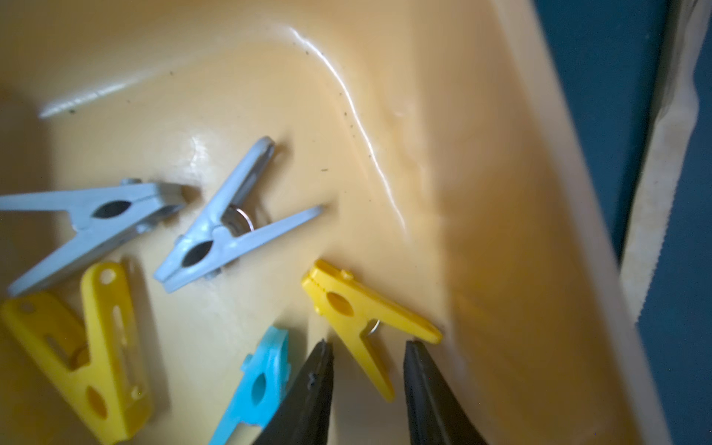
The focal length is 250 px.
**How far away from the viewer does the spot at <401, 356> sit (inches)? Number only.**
4.0

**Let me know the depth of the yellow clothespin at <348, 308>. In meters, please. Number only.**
0.095

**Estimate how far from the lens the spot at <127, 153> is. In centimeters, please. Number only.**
9.0

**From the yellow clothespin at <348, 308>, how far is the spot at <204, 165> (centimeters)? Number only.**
7.4

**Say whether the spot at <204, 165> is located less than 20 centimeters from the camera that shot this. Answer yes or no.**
yes

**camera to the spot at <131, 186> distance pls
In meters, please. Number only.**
0.082

